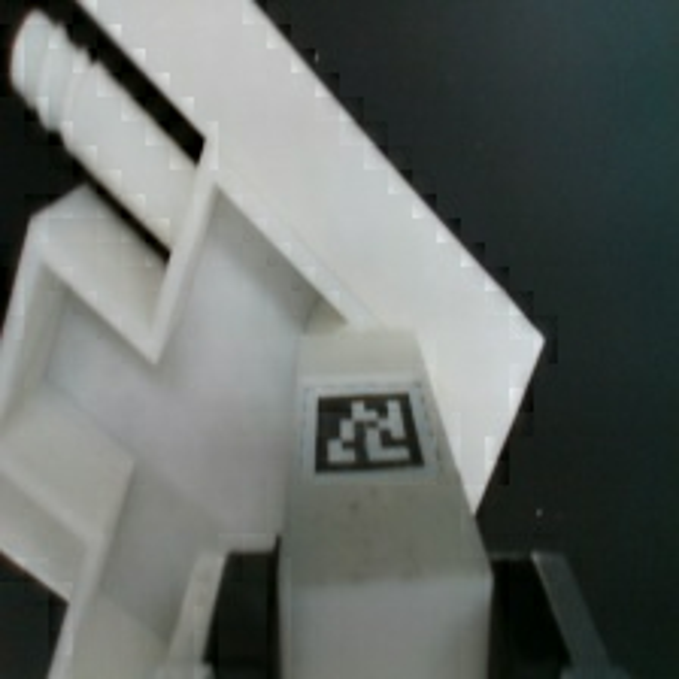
black-and-white square tag (x, y)	371,431
further back: the spot at 477,359 or the spot at 662,477	the spot at 662,477
farther item, the spot at 334,538 vs the spot at 483,234	the spot at 483,234
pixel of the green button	no green button in view
